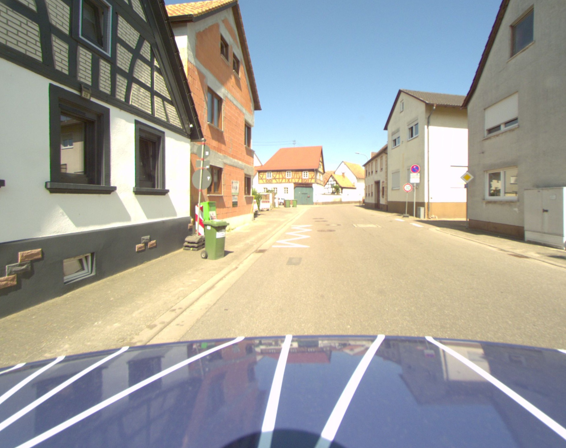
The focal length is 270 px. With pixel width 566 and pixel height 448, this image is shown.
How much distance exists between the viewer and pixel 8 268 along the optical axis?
3509 mm

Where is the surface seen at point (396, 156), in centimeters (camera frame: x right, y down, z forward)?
(1002, -596, 2321)

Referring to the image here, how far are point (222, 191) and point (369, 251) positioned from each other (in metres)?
6.67

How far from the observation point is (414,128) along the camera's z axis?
1968 centimetres

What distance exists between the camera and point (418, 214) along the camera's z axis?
63.8ft

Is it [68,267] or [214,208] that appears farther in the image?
[214,208]

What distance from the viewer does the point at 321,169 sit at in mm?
51150

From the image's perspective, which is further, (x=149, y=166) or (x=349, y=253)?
(x=349, y=253)

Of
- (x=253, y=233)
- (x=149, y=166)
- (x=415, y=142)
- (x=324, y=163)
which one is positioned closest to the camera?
(x=149, y=166)

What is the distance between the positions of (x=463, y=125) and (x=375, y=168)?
44.7 feet

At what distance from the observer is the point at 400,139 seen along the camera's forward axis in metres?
22.1

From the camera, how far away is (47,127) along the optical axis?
12.7ft

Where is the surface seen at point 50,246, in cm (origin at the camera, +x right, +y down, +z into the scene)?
(-338, 31, 411)

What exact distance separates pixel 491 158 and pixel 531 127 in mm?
2338

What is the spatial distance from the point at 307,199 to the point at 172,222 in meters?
42.6

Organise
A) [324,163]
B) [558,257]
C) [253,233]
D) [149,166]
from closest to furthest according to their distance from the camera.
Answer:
[149,166], [558,257], [253,233], [324,163]

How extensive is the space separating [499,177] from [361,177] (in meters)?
48.9

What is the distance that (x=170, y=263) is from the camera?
22.2ft

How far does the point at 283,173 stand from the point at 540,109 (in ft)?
138

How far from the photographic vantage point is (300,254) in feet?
26.4

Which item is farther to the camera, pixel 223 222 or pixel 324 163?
pixel 324 163

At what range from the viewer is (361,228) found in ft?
44.8

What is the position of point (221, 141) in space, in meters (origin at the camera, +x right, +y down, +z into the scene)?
(-2.62, -3.55, 11.46)
